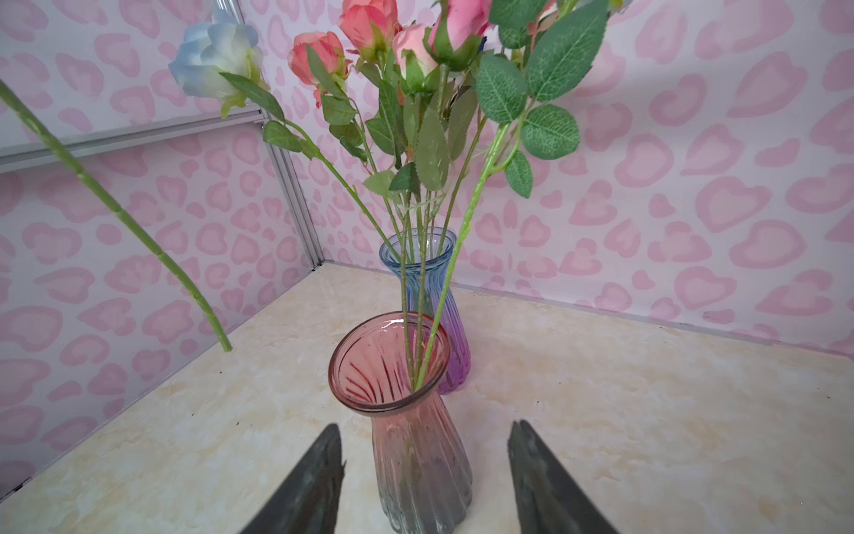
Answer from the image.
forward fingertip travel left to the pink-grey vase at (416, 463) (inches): 3.9
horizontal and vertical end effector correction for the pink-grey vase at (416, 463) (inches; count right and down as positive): -0.2, 6.6
